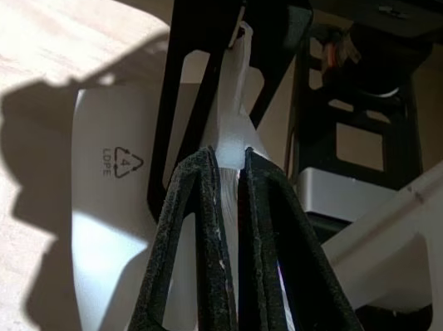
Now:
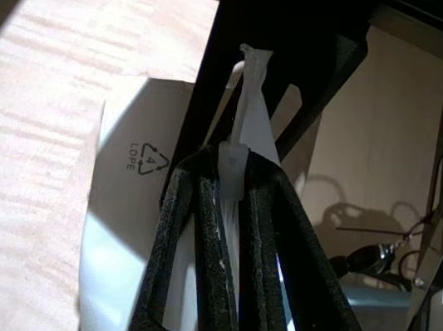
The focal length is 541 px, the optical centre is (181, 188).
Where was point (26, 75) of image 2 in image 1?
out of view
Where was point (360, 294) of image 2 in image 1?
hidden
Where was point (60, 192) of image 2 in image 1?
out of view
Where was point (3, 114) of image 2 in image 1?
out of view
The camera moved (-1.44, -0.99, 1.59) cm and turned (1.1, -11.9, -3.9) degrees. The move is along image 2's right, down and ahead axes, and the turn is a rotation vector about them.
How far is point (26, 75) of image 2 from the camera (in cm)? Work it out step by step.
Same point in image 1: out of view, so can't triangulate
Estimated depth ≈ 30.9 cm
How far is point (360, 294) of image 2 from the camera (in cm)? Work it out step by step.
Same point in image 1: hidden, so can't triangulate
Estimated depth ≈ 84.7 cm
